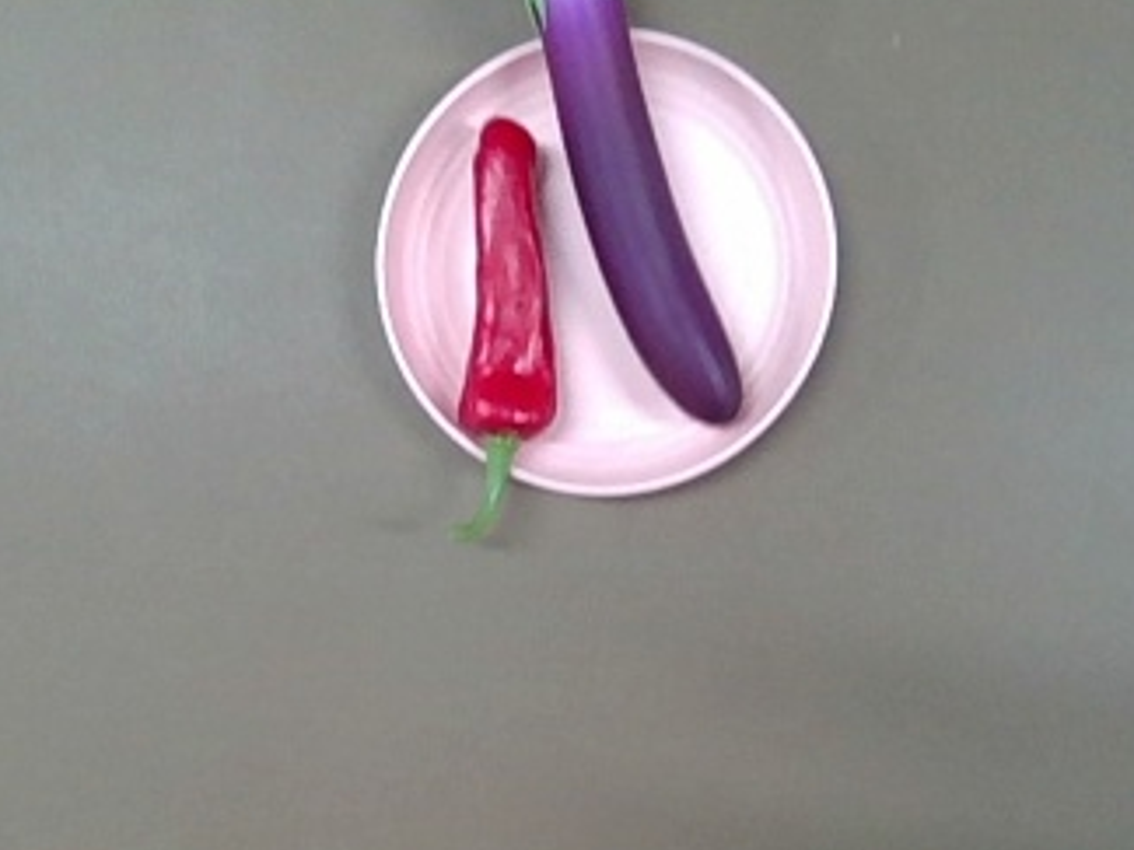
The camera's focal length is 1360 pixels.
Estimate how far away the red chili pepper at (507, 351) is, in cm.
57.8
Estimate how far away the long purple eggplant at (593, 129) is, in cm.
54.7
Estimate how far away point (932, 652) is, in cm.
61.7
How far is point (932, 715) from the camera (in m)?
0.620
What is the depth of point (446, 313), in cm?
60.1
